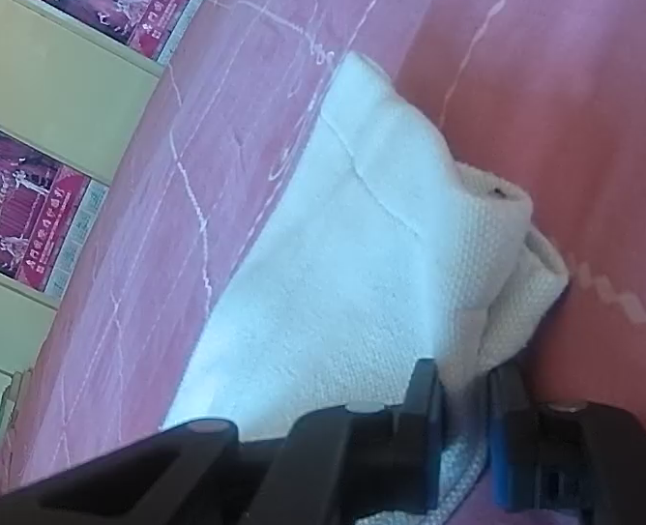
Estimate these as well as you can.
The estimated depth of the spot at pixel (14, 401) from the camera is 204.0 centimetres.
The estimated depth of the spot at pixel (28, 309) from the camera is 211.5 centimetres.
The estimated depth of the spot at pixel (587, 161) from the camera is 14.9 centimetres.
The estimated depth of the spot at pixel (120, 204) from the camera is 96.2 centimetres.
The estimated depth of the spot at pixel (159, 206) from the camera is 66.0 centimetres.
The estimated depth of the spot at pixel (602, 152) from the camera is 14.5 centimetres.
